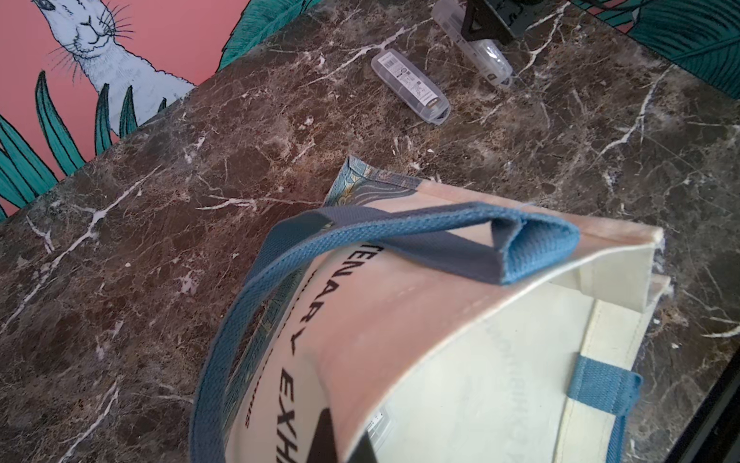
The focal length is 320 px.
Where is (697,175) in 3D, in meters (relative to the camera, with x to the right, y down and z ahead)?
(0.418, -0.066, 0.458)

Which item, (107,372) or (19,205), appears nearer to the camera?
(107,372)

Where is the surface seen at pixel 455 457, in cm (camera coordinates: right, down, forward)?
(5.5, 13.9, 21.4)

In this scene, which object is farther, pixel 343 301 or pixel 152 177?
pixel 152 177

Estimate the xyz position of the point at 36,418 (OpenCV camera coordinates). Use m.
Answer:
(-0.364, 0.191, 0.313)

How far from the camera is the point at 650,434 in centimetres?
34.6

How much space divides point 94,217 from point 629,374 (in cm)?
57.4

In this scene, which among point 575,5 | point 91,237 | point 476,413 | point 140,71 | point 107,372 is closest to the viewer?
point 476,413

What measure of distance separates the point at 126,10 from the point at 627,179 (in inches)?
26.29

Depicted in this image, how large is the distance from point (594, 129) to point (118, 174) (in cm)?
66.5

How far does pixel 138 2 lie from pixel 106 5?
1.43 inches

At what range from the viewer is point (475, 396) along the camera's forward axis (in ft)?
0.72

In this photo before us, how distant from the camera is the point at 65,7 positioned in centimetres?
33.9

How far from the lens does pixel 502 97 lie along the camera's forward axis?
0.49m

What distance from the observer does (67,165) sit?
1.396 ft

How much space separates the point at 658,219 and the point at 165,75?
690 millimetres

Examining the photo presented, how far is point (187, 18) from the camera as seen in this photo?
44.0cm

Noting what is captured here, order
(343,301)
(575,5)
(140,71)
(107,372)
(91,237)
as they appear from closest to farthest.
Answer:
(343,301), (107,372), (91,237), (140,71), (575,5)

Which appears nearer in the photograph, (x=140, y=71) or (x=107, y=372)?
(x=107, y=372)

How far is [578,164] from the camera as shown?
0.46 m

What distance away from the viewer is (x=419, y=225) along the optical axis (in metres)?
0.12

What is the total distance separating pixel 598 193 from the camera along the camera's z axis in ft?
1.45

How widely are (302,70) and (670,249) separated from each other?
53.4cm
